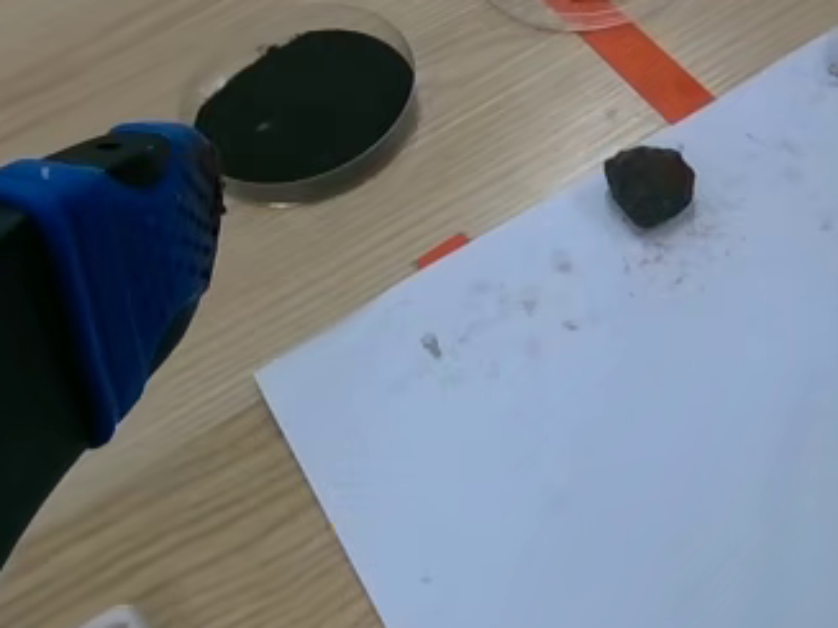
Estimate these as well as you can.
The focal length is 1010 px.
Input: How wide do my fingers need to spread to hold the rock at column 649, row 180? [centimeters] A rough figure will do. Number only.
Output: 3
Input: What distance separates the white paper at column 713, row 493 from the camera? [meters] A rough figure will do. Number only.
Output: 0.27
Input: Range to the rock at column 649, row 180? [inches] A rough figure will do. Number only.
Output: 13
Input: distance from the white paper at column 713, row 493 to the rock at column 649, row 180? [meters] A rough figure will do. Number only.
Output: 0.10
